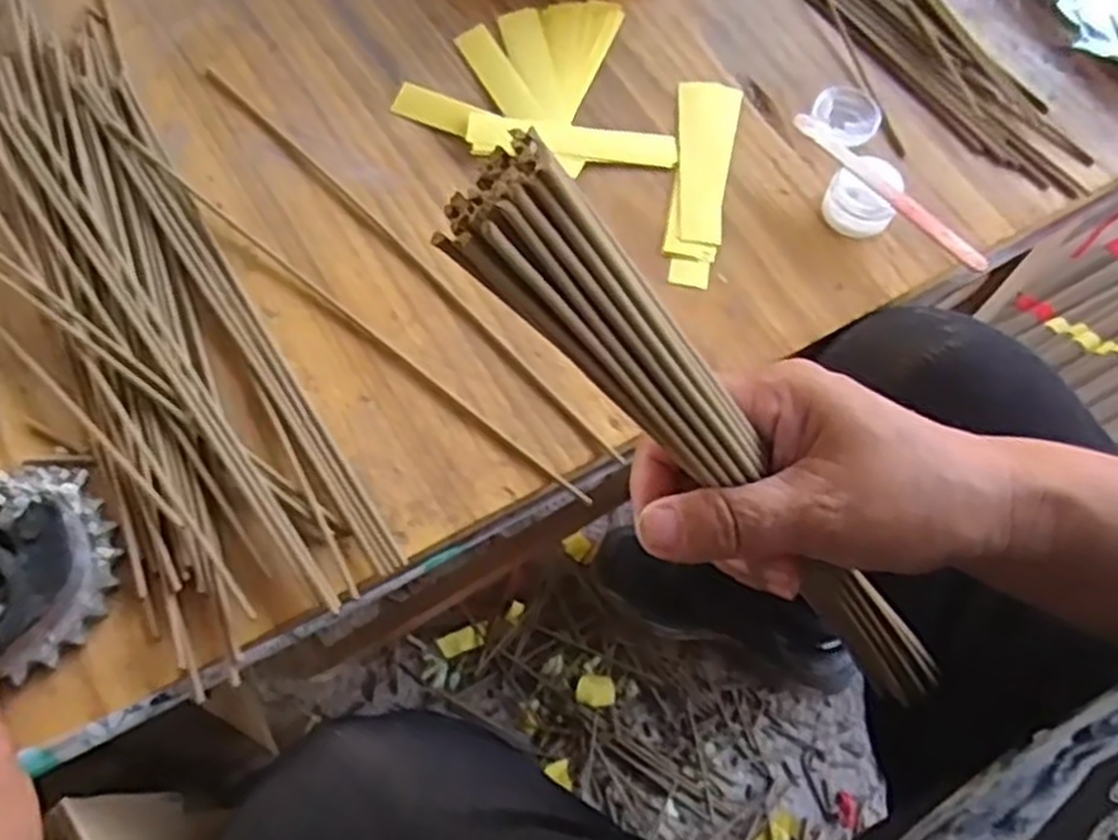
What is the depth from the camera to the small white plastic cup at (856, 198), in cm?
45.8
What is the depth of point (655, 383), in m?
0.282
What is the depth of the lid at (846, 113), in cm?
49.0
